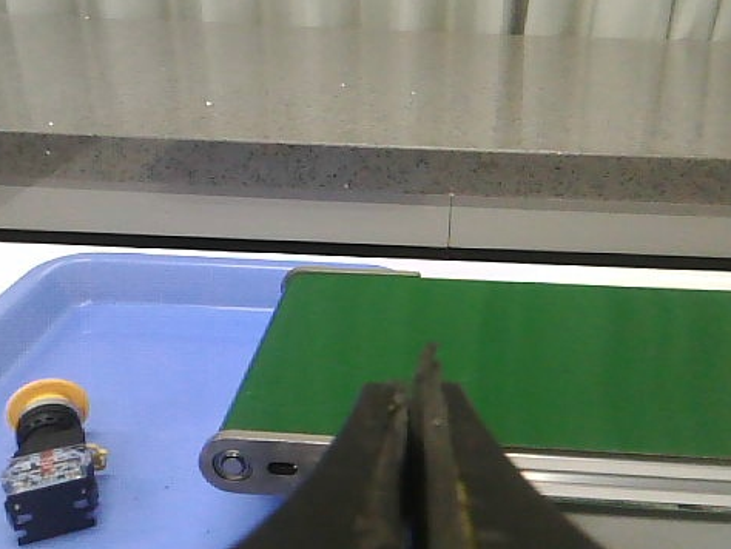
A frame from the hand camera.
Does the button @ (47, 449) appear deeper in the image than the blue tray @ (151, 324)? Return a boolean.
False
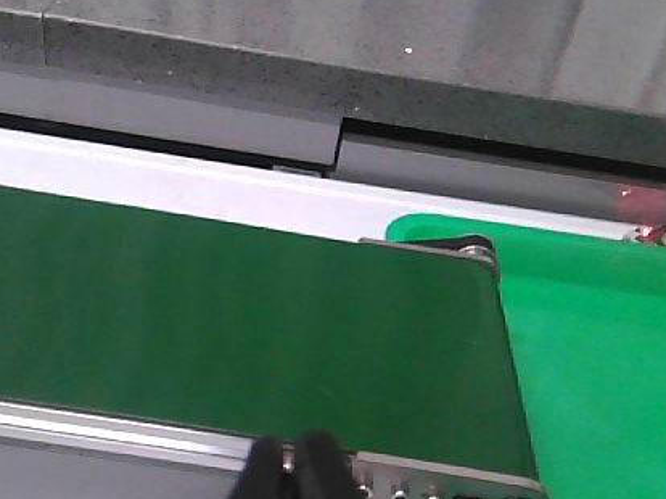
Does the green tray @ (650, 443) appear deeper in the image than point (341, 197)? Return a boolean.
False
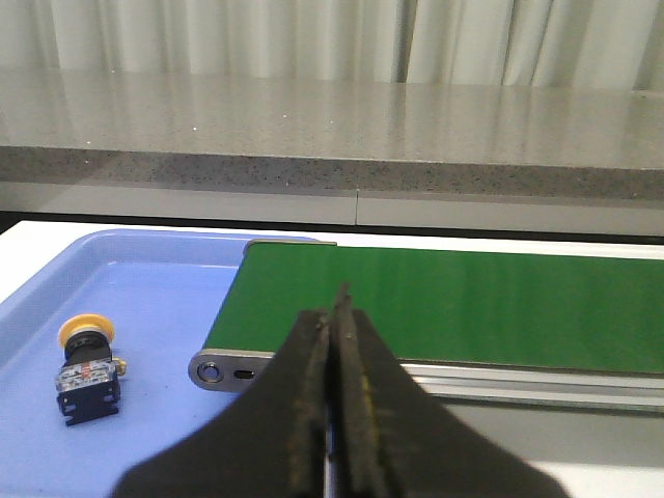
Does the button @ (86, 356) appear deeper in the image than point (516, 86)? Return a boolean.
False
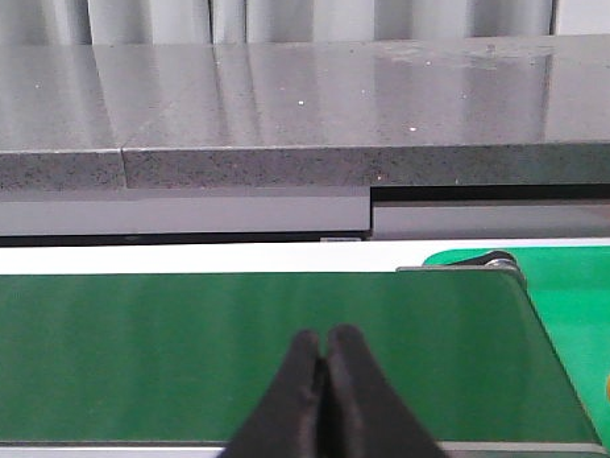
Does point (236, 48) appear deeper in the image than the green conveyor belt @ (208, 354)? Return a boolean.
True
